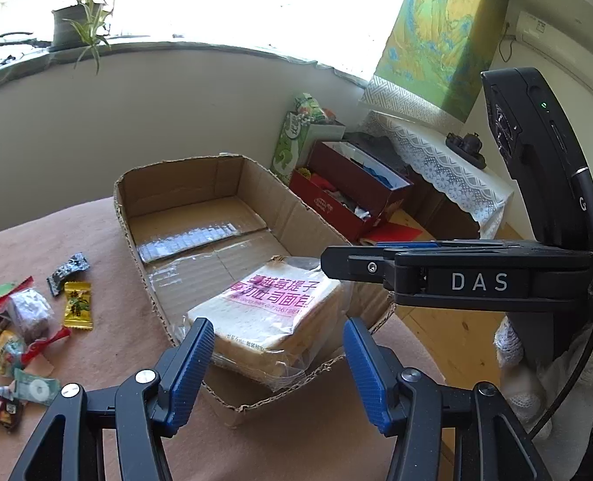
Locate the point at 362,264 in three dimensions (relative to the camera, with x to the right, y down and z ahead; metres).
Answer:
(0.032, 0.011, 0.128)

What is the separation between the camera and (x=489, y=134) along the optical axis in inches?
63.44

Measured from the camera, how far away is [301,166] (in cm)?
90.9

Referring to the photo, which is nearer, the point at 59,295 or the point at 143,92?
the point at 59,295

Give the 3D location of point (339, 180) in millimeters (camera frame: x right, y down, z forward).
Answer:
(137, -188, 836)

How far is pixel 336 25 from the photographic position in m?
0.72

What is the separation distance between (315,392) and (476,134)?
4.352 feet

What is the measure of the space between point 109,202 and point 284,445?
0.33 meters

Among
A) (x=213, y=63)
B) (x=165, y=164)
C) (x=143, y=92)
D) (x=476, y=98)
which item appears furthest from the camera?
(x=476, y=98)

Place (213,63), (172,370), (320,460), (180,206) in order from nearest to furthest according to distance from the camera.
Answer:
(172,370)
(320,460)
(180,206)
(213,63)

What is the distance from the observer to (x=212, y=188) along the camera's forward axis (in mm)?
333

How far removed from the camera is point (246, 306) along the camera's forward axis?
0.17 meters

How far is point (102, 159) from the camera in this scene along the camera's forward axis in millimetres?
557

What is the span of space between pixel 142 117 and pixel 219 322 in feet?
2.13

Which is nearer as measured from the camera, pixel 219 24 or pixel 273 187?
pixel 273 187

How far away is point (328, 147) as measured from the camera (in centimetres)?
82.1

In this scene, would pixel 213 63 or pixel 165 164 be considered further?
pixel 213 63

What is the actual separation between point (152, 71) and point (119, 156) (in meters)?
0.24

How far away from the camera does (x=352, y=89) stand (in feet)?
3.10

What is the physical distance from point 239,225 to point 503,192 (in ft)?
3.49

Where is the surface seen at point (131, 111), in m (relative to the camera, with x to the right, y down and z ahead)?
(-0.406, -0.330, 0.535)

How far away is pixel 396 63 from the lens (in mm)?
928

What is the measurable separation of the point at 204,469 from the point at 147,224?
0.25 m
